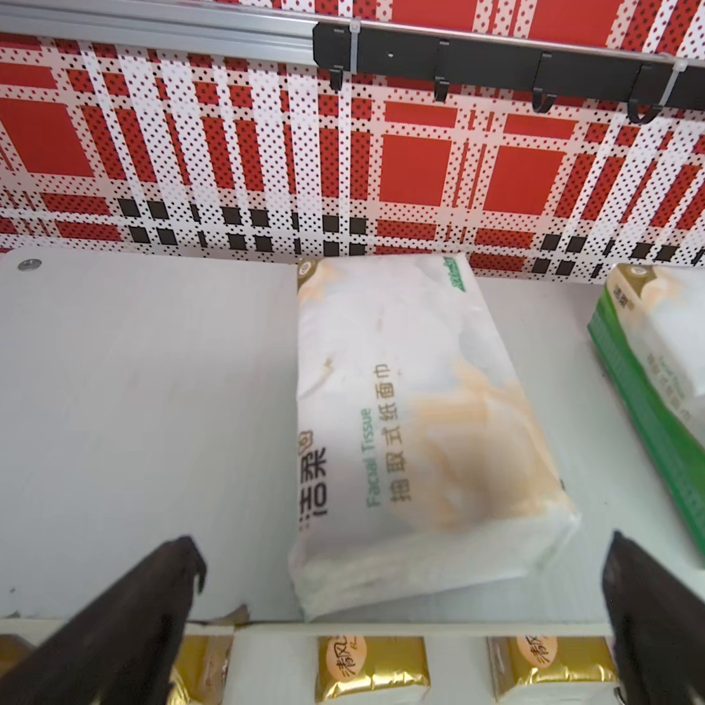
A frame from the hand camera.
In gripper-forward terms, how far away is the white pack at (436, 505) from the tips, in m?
That'd be 0.027 metres.

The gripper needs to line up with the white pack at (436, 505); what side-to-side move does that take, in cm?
About 1.2 centimetres to the right, I think.

